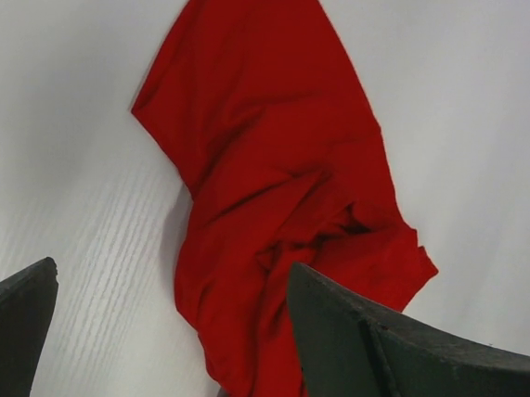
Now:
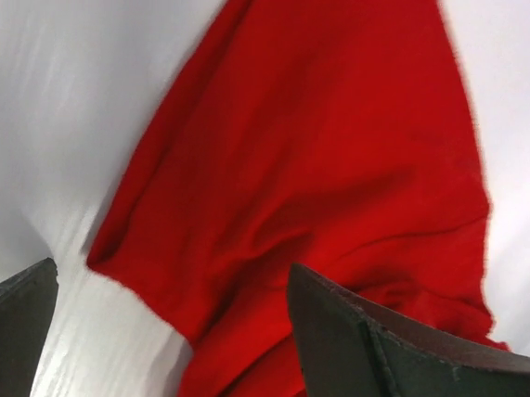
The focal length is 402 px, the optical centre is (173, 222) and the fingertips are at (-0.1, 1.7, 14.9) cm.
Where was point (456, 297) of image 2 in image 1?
[384, 210]
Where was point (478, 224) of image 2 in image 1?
[376, 137]
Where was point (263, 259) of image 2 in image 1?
[235, 131]
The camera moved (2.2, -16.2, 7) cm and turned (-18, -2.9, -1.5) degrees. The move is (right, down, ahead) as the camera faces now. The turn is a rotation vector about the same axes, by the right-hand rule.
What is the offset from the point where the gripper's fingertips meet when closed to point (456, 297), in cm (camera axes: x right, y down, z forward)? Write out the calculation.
Match in image 1: (384, 210)
Lens distortion: small
With the camera's turn undone = (384, 210) rotated by (18, 2.9, 1.5) degrees = (427, 82)
Shift in y = 82 - 297 = -215 px
Pixels from centre = 82 - 222 = -140 px
Depth = (focal length × move down - pixels from centre × move ahead) / shift = (402 × (-16.2) - (-140) × 7) / (-215) = (-6512.4 - (-980)) / (-215) = -5532.4 / (-215) = 25.7 cm
Right of the camera ≈ 18.3 cm
Down from the camera ≈ 4.8 cm
Offset = (right, down, depth) - fingertips = (18.3, 4.8, 25.7) - (-0.1, 1.7, 14.9) = (18.4, 3.1, 10.8) cm
Is that point where the fingertips would close? no
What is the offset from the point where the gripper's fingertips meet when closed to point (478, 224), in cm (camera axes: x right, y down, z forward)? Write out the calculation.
Match in image 1: (376, 137)
Lens distortion: small
With the camera's turn undone = (376, 137) rotated by (18, 2.9, 1.5) degrees = (435, -8)
Shift in y = -8 - 224 = -232 px
Pixels from centre = -8 - 222 = -230 px
Depth = (focal length × move down - pixels from centre × move ahead) / shift = (402 × (-16.2) - (-230) × 7) / (-232) = (-6512.4 - (-1610)) / (-232) = -4902.4 / (-232) = 21.1 cm
Right of the camera ≈ 16.2 cm
Down from the camera ≈ 0.1 cm
Offset = (right, down, depth) - fingertips = (16.2, 0.1, 21.1) - (-0.1, 1.7, 14.9) = (16.3, -1.6, 6.2) cm
Is that point where the fingertips would close? no
